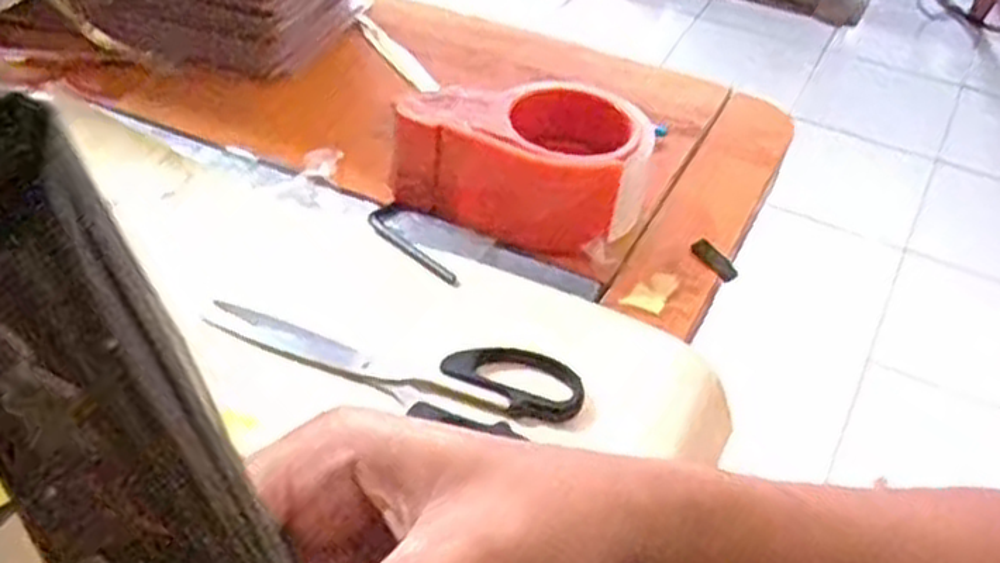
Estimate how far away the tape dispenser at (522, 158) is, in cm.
57.6
